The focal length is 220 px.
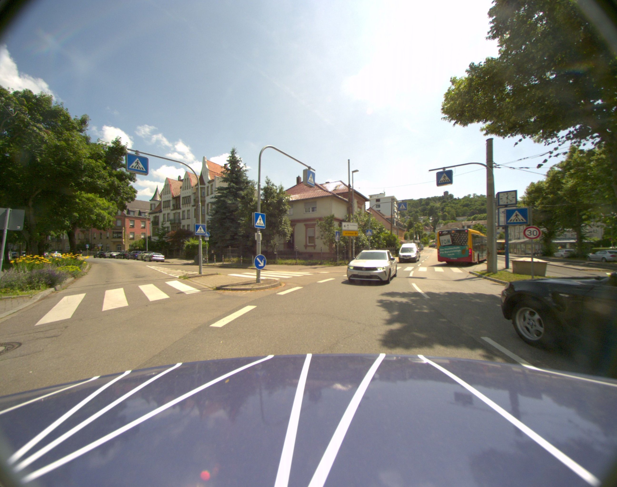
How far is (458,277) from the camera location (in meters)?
12.1

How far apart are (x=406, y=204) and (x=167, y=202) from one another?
53526 mm

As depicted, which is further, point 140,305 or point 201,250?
point 201,250

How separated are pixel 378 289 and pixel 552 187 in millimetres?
39436

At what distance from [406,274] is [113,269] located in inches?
924

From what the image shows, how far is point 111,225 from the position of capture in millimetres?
27477

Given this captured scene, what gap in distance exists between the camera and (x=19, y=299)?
23.4 ft

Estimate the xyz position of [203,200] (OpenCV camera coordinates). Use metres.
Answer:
(-20.30, -8.66, 41.45)

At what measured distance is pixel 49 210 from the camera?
14.1 m

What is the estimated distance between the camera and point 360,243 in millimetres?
23522

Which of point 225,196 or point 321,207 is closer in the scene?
point 321,207

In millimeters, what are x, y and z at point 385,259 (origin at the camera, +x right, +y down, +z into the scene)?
(3955, 681, 11244)

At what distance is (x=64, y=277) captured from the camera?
976 centimetres

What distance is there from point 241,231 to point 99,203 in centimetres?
1277

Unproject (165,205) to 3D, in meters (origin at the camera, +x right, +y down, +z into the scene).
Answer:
(-34.61, -9.65, 52.10)

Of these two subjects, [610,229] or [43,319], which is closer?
[43,319]

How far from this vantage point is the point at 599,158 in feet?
21.0

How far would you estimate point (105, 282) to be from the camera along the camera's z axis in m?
11.5

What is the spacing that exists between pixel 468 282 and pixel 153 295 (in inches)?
524

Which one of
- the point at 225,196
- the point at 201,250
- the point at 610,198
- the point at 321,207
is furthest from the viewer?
the point at 201,250

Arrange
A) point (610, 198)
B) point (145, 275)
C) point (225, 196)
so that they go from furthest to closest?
point (225, 196) > point (145, 275) > point (610, 198)

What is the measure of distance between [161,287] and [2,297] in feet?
14.6

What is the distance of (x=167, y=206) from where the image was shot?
169 feet
